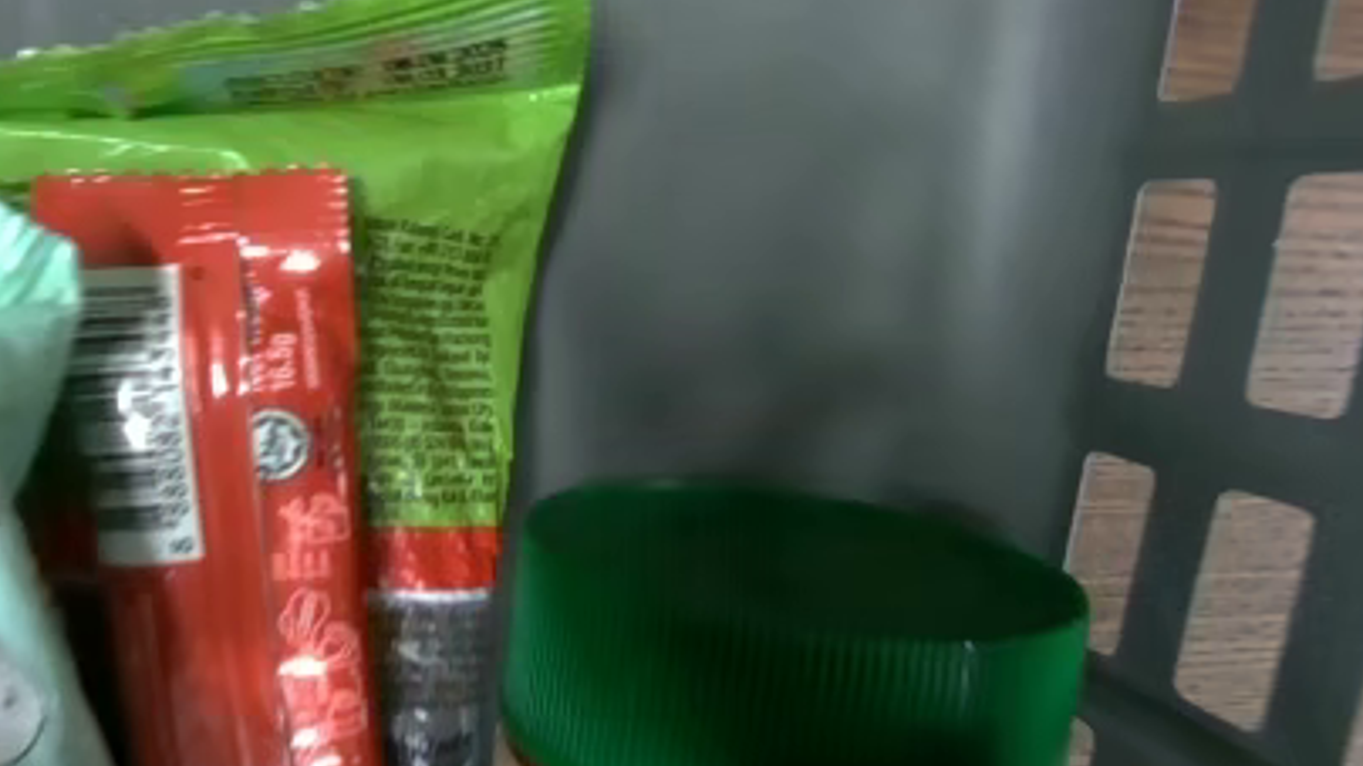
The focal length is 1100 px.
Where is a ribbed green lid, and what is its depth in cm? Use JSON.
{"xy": [791, 690], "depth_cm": 10.2}
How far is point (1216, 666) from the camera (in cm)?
13.0
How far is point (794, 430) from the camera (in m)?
0.163
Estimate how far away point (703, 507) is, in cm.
13.8
